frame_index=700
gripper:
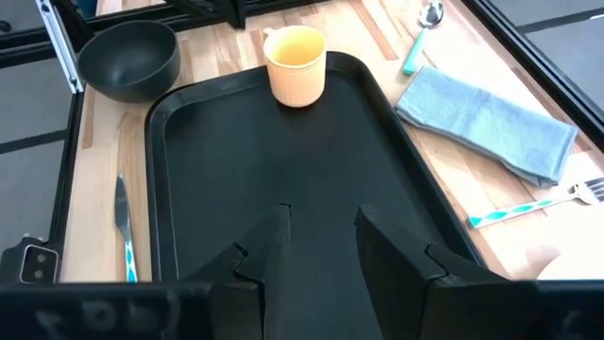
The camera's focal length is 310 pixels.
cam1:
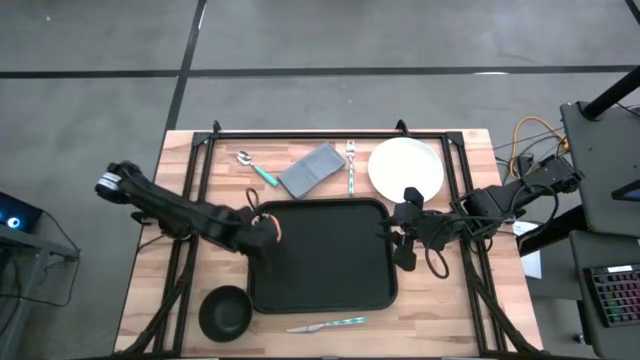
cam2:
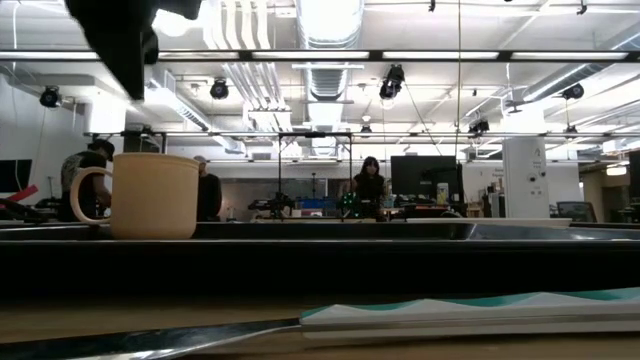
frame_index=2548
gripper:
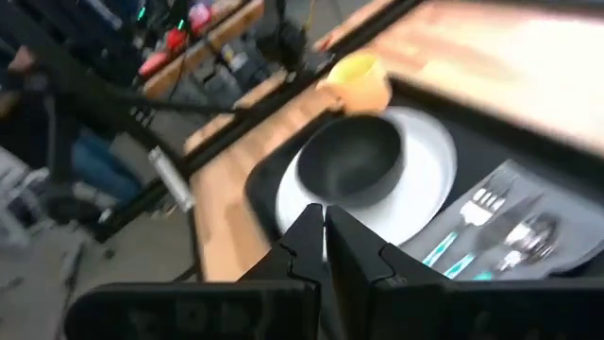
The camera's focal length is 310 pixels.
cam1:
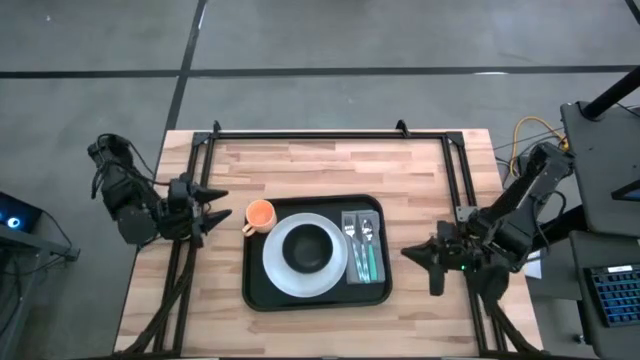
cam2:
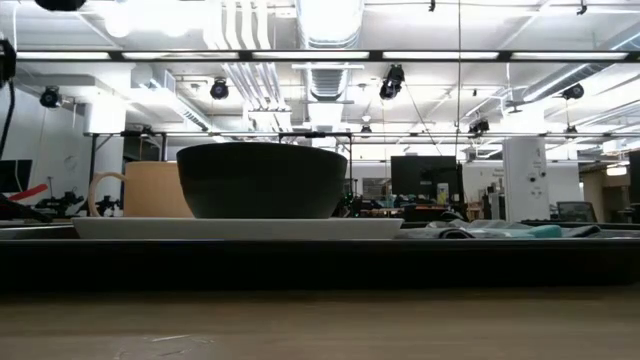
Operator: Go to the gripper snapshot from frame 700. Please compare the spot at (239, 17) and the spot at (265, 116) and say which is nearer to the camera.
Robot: spot at (239, 17)
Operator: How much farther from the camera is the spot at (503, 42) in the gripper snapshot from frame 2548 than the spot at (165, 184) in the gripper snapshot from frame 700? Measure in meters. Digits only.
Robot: 0.090
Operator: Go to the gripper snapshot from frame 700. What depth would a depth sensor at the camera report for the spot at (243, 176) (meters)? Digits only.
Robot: 0.426
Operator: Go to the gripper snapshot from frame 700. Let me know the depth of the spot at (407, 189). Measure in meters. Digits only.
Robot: 0.405
